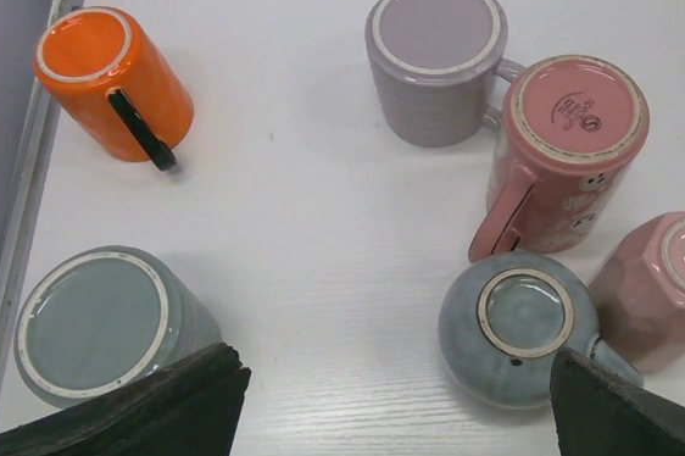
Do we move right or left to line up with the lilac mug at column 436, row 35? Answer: Going by the photo, right.
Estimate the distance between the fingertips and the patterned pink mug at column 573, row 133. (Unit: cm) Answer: About 21.4 cm from the patterned pink mug at column 573, row 133.
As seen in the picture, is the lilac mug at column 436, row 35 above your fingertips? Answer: Yes.
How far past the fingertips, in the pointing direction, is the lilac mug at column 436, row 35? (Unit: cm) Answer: 29.2 cm more.
